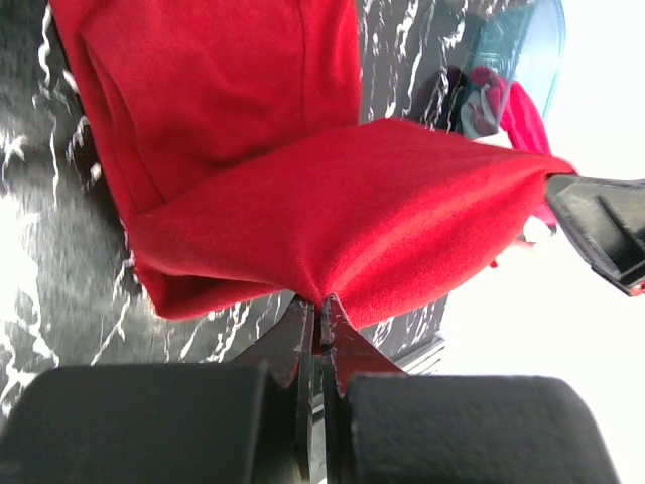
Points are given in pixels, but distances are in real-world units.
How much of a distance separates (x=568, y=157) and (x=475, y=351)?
0.432 meters

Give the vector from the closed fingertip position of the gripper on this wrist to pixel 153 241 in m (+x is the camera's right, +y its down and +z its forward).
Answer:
(-0.092, -0.022, 0.066)

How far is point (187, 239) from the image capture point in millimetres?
200

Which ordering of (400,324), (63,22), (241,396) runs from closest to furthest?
(241,396), (63,22), (400,324)

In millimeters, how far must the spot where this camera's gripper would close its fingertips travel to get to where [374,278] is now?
39

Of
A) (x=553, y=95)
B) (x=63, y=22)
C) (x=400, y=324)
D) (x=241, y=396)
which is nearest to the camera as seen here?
(x=241, y=396)

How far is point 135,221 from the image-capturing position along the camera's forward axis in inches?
9.07

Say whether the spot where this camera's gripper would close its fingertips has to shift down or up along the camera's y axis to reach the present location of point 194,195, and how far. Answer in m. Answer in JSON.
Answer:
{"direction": "up", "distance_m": 0.050}

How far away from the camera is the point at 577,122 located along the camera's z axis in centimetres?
71.2

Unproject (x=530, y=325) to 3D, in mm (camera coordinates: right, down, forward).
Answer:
(410, 158, 773)

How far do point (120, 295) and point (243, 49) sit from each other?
0.187 metres

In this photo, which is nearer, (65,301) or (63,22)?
(63,22)

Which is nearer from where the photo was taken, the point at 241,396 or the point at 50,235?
the point at 241,396

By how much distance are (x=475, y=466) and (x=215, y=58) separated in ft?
0.917

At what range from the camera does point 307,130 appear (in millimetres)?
331

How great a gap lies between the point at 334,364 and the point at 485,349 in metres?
0.856

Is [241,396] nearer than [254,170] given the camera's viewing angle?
Yes

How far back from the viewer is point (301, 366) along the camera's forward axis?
74mm

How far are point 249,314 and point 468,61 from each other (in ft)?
1.583

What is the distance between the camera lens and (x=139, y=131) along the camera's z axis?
230mm

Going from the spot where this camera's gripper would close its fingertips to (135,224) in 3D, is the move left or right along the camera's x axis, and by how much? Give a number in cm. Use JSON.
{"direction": "left", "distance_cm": 10.8}

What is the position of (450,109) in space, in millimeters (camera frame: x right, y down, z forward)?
(187, -200, 575)

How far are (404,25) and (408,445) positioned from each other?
1.560 ft

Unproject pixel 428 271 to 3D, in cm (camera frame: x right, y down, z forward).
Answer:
(5.3, 1.3, 19.8)

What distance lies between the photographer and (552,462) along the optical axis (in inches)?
1.14

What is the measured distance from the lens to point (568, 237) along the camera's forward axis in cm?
27.9

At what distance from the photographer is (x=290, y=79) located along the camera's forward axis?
1.008 feet
